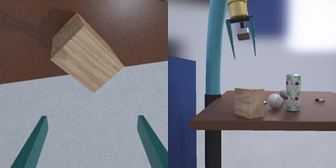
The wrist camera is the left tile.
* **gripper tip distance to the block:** 4 inches.
